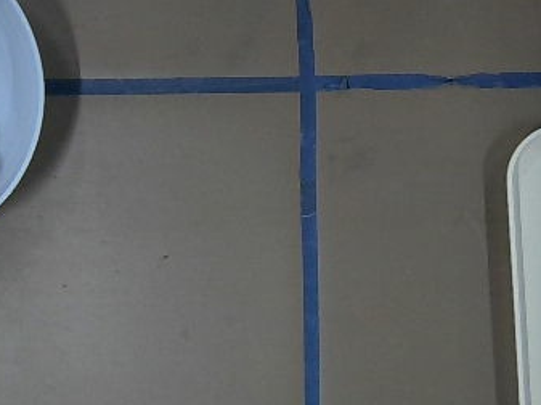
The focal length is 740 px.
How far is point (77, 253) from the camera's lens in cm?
49.8

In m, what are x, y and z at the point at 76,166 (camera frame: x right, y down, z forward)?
(-0.124, -0.023, 0.493)

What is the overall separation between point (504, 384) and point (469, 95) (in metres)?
0.196

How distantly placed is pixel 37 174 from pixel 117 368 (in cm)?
13.7

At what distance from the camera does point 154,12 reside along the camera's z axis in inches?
18.91

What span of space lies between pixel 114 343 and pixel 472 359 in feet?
0.781

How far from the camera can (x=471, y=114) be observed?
18.65 inches

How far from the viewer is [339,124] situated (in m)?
0.480

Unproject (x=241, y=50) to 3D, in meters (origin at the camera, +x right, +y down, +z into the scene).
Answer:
(-0.018, -0.097, 0.479)

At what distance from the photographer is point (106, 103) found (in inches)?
19.21

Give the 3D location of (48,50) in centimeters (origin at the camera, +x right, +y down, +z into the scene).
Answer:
(-13.9, -9.6, 48.7)

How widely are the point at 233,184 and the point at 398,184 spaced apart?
0.108 meters

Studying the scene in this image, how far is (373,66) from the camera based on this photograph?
1.558 ft

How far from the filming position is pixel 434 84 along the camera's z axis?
473mm

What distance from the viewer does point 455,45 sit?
47.0 cm

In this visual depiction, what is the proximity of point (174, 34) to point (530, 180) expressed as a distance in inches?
9.81

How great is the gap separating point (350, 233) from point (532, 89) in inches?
5.97

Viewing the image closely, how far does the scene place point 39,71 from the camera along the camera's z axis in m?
0.460
